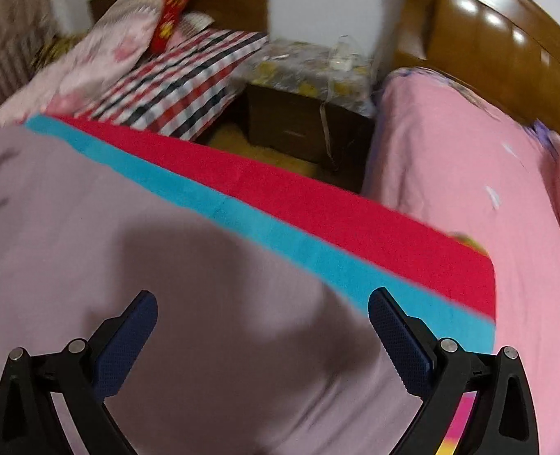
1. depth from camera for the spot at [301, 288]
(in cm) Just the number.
15.9
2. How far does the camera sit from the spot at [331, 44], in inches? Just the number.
37.6
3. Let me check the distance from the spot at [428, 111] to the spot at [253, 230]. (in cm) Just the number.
55.3
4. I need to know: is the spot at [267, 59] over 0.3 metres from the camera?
Yes
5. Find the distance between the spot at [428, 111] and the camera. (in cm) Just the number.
48.4
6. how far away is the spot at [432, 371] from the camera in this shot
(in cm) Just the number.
5.8
